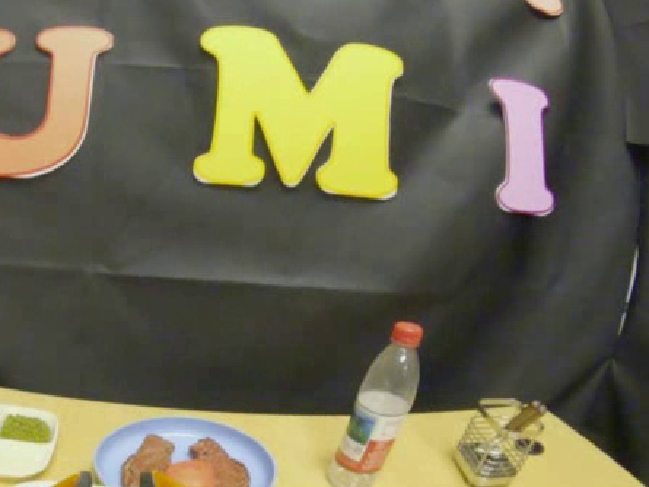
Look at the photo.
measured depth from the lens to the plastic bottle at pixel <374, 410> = 19.3 inches
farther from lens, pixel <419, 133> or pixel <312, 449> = Pixel <419, 133>
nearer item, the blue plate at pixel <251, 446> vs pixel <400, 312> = The blue plate at pixel <251, 446>
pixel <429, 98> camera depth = 34.1 inches
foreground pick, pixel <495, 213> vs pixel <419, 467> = Pixel <419, 467>
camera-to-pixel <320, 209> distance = 31.8 inches
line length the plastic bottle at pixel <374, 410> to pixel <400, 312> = 15.5 inches
